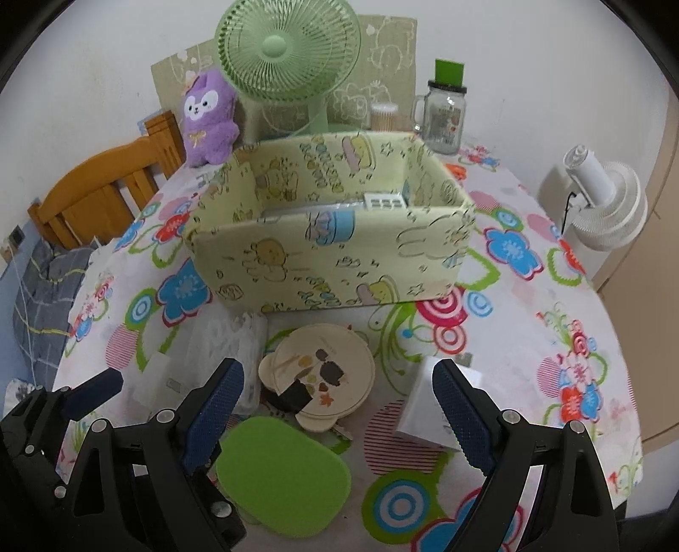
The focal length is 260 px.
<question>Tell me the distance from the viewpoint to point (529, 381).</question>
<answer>Roughly 165 mm.</answer>
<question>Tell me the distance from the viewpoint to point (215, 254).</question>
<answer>Roughly 157 mm.</answer>
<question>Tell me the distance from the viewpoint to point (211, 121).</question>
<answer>Roughly 393 mm.</answer>
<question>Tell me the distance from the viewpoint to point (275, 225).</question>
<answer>Roughly 144 mm.</answer>
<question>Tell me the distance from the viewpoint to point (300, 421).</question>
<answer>Roughly 155 mm.</answer>
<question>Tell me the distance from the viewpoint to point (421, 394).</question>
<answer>Roughly 149 mm.</answer>
